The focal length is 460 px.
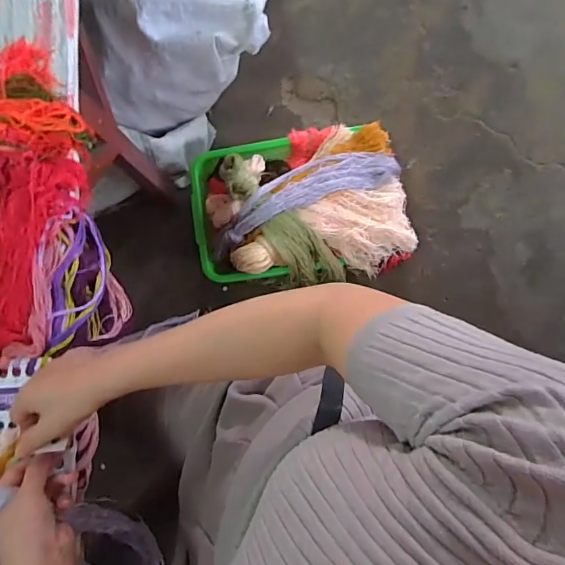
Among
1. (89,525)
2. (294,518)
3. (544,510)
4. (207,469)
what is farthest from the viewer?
(207,469)

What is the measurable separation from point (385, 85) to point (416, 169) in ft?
0.812

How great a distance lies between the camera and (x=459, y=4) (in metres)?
1.187

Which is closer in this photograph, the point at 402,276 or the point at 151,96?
the point at 151,96

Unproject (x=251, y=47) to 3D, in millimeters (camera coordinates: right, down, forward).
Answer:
(-70, -525, 1020)

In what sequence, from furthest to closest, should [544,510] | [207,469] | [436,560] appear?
[207,469], [436,560], [544,510]

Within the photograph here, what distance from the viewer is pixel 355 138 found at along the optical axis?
1035 mm

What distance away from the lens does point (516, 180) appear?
111.9 cm

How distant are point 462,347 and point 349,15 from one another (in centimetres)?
122.6

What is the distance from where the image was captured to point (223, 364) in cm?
43.2

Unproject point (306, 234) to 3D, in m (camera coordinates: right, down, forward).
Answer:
(0.051, -0.101, 0.963)

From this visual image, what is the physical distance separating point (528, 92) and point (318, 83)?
536 millimetres

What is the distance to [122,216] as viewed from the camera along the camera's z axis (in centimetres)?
103.4

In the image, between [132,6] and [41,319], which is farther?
[132,6]

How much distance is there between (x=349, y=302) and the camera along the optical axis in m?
0.383

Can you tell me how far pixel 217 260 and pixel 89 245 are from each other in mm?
478

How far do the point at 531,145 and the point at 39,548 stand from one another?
1280 millimetres

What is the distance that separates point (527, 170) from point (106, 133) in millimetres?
963

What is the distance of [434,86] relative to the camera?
118.6cm

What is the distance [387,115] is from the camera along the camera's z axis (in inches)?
46.85

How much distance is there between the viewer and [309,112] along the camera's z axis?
47.05 inches

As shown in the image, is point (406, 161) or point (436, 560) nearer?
point (436, 560)

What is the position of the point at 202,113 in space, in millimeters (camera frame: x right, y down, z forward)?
(-198, -417, 1130)
